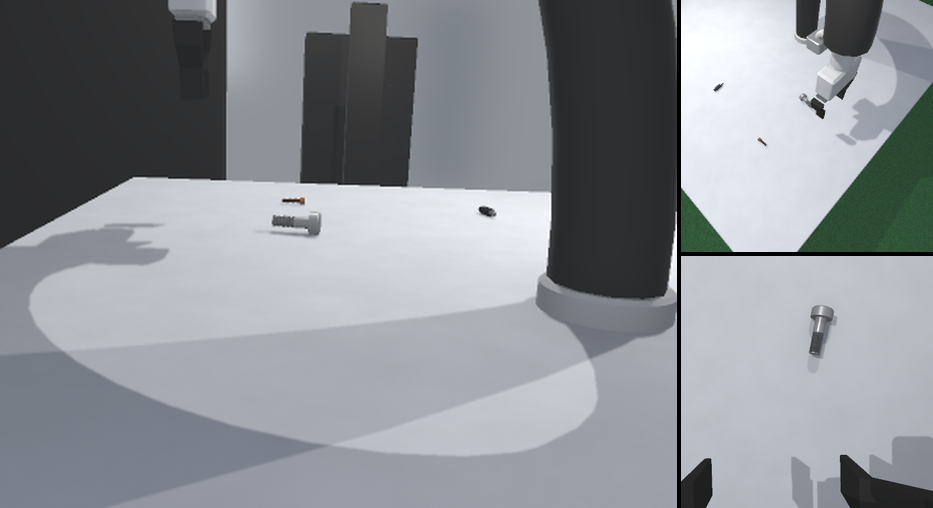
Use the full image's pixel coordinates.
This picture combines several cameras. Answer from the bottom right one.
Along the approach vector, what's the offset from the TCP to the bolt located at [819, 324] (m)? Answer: about 0.111 m
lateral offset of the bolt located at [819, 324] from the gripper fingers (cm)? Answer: right 4.5 cm
